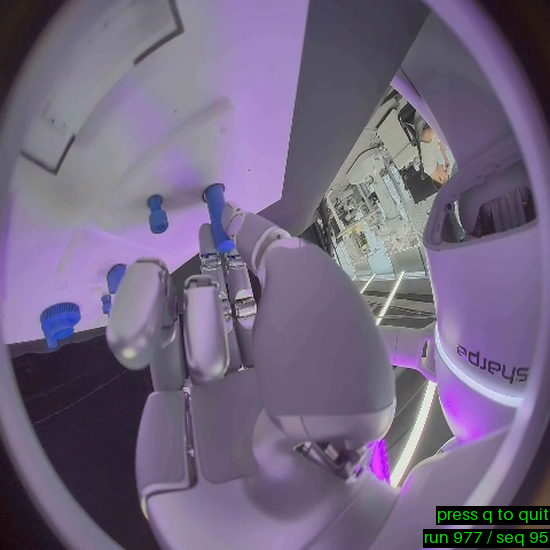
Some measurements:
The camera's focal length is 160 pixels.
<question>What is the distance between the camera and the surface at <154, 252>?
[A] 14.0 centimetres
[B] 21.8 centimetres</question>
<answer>[A] 14.0 centimetres</answer>
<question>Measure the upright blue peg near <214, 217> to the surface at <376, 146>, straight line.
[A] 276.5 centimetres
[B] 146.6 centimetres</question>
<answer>[A] 276.5 centimetres</answer>
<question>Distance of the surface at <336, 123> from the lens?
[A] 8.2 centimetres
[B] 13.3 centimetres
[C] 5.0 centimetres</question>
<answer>[B] 13.3 centimetres</answer>
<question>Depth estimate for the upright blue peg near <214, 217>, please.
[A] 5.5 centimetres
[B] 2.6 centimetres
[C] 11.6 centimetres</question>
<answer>[C] 11.6 centimetres</answer>
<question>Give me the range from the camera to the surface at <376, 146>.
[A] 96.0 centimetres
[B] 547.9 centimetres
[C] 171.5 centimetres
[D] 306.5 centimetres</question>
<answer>[C] 171.5 centimetres</answer>
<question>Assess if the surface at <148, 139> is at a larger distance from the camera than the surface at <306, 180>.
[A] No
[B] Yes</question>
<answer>[A] No</answer>
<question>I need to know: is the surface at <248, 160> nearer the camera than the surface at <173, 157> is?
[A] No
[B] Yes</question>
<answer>[A] No</answer>
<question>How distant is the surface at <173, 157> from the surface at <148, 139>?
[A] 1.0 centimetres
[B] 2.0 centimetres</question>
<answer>[B] 2.0 centimetres</answer>
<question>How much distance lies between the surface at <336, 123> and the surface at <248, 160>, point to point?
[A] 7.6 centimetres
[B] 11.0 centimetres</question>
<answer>[B] 11.0 centimetres</answer>
